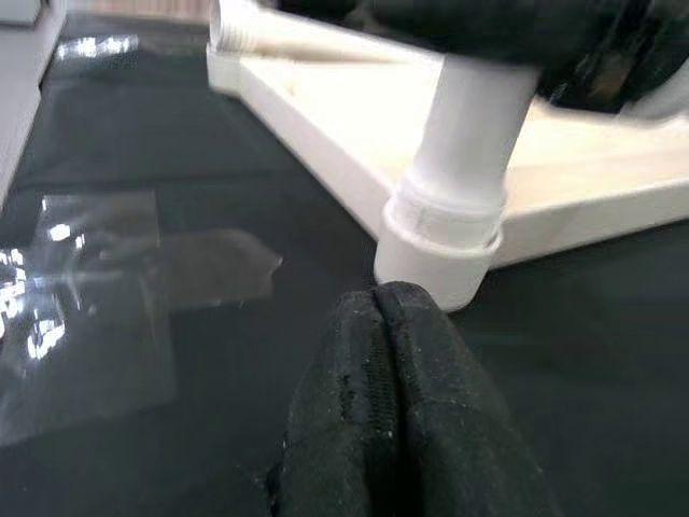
Can you tell how far point 196,308 is from the camera?
1) 31.5cm
2) 54.7cm
3) 18.2cm
4) 94.9cm
3)
What depth would a depth sensor at the camera report for point 23,397?
1) 13.8cm
2) 8.4cm
3) 5.1cm
4) 3.1cm
1)
How far does the camera sit from point 158,395?
1) 14.9cm
2) 21.3cm
1)
What is the distance between the camera and point 74,266?
1) 8.5cm
2) 18.8cm
3) 5.7cm
4) 12.6cm
2)
Would you say point 327,212 or point 242,369 is farther from the camera?
1) point 242,369
2) point 327,212
2)
